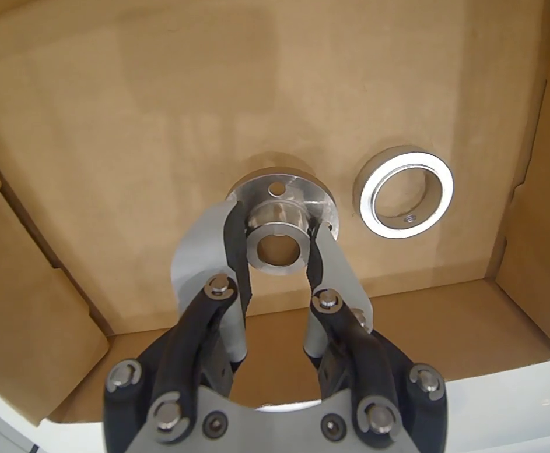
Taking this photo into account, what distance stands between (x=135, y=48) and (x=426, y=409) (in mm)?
170

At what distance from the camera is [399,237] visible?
15.9 centimetres

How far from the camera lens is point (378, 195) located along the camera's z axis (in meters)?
0.159

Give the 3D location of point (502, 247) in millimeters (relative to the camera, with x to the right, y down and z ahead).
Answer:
(151, 14, 179)

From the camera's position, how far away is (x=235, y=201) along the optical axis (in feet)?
0.403

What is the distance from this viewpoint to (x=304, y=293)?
195 mm

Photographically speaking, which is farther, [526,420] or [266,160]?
[526,420]

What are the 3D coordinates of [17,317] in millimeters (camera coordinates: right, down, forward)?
(-147, 52, 149)

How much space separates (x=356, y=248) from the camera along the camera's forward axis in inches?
6.98

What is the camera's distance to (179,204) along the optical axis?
159 mm

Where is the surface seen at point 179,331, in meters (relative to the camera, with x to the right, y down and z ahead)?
(-0.026, 0.029, 0.076)

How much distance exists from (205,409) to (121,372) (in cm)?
2.5

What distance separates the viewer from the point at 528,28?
4.71 inches

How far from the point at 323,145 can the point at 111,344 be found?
0.210 meters

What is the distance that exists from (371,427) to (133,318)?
0.194m

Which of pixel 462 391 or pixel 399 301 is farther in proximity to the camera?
pixel 462 391

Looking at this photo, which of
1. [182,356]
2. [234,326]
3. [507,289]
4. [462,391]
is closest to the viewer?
[182,356]

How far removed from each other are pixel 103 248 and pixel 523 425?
516mm

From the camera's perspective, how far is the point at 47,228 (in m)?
0.163

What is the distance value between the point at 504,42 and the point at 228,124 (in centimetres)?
13.6

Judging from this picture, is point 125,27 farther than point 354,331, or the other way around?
point 125,27

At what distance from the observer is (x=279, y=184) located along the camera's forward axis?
0.131 m

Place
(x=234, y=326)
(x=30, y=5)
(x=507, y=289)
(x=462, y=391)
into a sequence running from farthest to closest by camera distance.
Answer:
1. (x=462, y=391)
2. (x=507, y=289)
3. (x=30, y=5)
4. (x=234, y=326)
